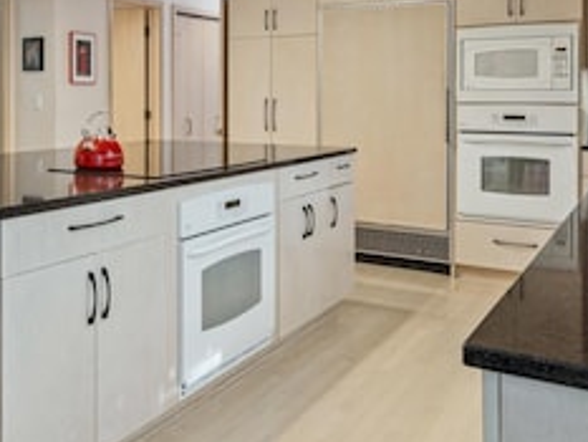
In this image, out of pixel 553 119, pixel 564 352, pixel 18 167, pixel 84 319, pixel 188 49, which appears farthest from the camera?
pixel 188 49

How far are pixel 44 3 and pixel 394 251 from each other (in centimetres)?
310

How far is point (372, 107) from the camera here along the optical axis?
5227mm

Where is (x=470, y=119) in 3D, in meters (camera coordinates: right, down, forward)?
(1.08, -0.67, 4.98)

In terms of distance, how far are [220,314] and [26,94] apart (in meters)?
3.33

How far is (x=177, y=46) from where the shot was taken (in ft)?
22.5

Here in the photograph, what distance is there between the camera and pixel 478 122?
16.3 feet

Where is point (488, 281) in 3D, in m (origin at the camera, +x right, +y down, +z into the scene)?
(1.14, 0.33, 5.03)

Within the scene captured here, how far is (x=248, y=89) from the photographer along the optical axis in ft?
18.3

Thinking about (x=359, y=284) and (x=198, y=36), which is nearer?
(x=359, y=284)

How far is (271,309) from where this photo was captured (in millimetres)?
3309

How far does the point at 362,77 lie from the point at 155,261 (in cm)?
313

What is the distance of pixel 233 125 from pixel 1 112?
6.00 ft

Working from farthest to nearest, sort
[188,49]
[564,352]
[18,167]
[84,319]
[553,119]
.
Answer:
1. [188,49]
2. [553,119]
3. [18,167]
4. [84,319]
5. [564,352]

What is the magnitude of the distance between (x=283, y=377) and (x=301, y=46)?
285 cm

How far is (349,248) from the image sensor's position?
4.12m

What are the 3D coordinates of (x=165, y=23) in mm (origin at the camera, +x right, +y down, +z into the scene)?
(-1187, -1823, 6613)

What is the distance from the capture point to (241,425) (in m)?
2.75

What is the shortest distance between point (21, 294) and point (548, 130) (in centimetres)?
373

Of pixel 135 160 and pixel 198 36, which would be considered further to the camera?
pixel 198 36

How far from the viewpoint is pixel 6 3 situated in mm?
5289

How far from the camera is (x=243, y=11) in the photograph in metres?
5.52
